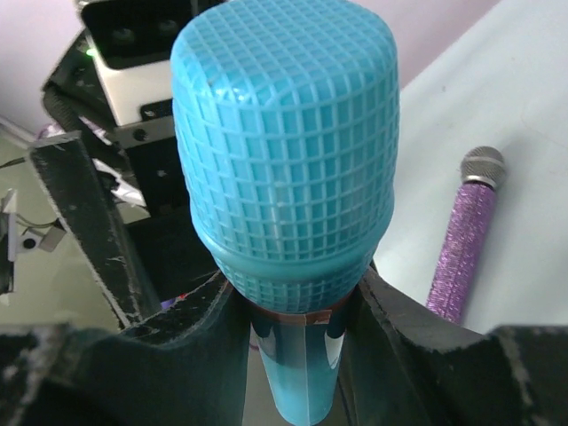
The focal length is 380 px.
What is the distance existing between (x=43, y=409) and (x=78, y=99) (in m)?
0.228

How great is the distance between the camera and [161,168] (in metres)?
0.190

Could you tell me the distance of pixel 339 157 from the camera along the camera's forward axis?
0.196ft

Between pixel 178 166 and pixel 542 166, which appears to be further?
pixel 542 166

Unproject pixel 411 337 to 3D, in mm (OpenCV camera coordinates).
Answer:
(22, 22, 66)

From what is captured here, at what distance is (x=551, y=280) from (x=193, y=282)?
1.132ft

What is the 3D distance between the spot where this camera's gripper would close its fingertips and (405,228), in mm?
413

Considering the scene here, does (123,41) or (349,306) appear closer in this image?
(349,306)

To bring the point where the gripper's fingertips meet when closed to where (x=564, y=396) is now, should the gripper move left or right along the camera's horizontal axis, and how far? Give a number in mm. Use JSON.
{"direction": "right", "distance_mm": 17}

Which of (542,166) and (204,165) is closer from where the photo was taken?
(204,165)

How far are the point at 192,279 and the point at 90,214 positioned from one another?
68mm

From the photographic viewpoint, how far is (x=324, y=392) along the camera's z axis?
0.144 metres

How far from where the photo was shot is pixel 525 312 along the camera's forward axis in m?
0.361

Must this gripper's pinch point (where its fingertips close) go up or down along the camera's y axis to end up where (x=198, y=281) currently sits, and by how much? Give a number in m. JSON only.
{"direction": "down", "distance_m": 0.020}

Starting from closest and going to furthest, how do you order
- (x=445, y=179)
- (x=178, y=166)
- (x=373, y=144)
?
(x=373, y=144) → (x=178, y=166) → (x=445, y=179)

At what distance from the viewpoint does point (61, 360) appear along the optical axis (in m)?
0.034

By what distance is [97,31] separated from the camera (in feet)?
0.484

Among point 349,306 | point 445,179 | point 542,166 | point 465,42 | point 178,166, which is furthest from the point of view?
point 465,42

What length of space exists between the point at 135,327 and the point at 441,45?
76.7cm

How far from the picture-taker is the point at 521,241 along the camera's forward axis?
1.308ft

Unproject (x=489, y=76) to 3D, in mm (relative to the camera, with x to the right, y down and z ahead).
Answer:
(306, -203, 553)

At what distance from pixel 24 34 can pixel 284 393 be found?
28.27 inches

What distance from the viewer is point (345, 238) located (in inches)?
2.83

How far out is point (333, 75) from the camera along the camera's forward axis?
0.179 feet

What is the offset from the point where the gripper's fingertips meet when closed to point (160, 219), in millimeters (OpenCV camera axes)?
(-67, -14, 43)

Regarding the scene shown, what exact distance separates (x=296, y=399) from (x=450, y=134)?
508 mm

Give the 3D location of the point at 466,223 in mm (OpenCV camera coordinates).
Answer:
(203, 11, 416)
